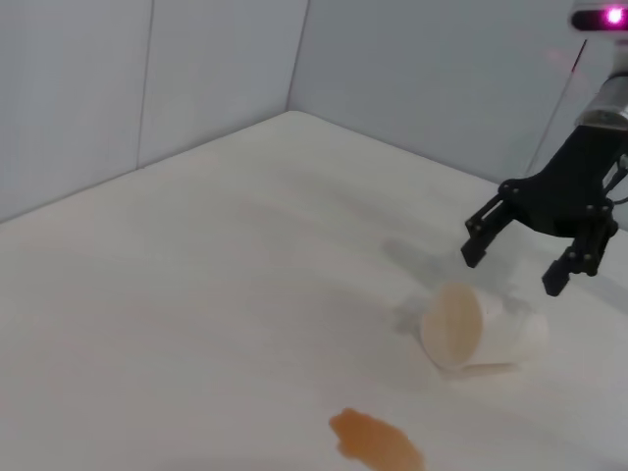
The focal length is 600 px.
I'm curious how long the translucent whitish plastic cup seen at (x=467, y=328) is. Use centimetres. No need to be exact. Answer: 10 cm
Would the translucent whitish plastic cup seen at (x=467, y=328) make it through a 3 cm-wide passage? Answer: no
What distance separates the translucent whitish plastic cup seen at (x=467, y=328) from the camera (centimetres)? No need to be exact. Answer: 48 cm
